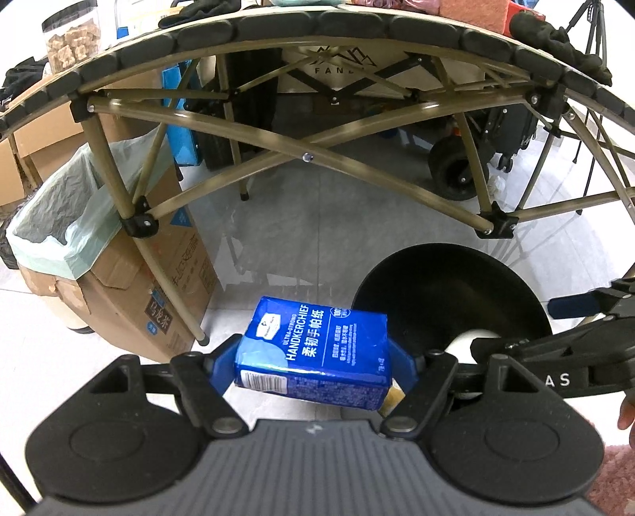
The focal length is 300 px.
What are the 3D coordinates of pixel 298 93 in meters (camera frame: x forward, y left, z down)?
(0.676, 0.045, -0.447)

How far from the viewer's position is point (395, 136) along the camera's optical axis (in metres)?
1.012

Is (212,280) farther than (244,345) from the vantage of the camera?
Yes

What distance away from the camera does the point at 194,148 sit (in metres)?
0.861

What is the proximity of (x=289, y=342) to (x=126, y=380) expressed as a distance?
2.96 inches

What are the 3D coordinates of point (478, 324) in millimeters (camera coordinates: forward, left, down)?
(327, -204, 74)

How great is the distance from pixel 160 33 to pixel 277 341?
15.7cm

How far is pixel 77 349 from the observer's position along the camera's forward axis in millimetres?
497

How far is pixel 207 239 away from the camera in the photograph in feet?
2.290

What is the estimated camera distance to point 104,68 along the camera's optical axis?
0.092 m

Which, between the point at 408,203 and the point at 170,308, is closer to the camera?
the point at 170,308

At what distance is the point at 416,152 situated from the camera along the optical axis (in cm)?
94.2

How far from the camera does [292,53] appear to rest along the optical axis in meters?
0.547

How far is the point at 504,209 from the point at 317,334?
86.9cm

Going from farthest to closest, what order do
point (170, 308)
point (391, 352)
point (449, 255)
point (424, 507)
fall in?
point (170, 308) → point (449, 255) → point (391, 352) → point (424, 507)

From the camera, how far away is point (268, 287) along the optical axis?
1.994ft

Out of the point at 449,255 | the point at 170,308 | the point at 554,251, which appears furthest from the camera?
the point at 554,251

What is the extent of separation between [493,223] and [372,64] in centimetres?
53.6

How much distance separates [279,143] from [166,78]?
0.753m

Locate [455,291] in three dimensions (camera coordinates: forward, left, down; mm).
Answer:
(335, -171, 32)

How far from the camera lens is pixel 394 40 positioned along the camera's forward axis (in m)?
0.091

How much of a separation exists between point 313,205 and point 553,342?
0.694 meters

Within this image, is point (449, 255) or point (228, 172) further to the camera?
point (449, 255)
